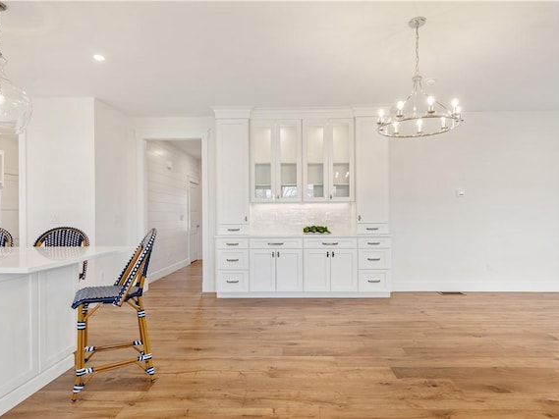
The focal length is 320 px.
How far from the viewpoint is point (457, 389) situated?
2.12 metres

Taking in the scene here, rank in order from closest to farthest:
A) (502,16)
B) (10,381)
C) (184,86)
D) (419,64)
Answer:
(10,381), (502,16), (419,64), (184,86)

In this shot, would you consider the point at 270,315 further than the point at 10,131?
Yes

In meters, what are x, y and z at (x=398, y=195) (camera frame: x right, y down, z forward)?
(1.81, -0.21, 4.85)

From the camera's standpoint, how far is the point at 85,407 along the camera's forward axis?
199cm

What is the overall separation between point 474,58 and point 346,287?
9.86 feet

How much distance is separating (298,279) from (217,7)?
10.7 ft

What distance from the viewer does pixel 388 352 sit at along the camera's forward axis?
2.67 metres

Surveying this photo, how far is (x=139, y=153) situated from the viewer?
5.08 meters

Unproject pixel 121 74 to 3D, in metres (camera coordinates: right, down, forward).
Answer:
(-1.68, -1.44, 3.45)

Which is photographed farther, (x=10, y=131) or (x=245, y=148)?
(x=245, y=148)

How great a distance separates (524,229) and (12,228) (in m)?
8.24

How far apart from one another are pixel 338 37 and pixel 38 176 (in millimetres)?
4012

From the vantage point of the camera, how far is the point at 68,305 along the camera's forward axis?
2435mm

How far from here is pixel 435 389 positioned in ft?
6.95

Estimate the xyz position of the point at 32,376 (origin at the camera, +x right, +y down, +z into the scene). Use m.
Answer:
(-1.60, 1.08, 2.12)

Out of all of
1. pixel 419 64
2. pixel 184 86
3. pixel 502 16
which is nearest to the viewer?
pixel 502 16

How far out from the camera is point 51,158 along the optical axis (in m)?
4.19

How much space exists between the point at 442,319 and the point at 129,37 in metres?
4.13

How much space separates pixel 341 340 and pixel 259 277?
1.72 meters

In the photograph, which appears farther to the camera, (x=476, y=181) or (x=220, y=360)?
(x=476, y=181)

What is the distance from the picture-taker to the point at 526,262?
15.5ft

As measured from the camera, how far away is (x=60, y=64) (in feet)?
10.6
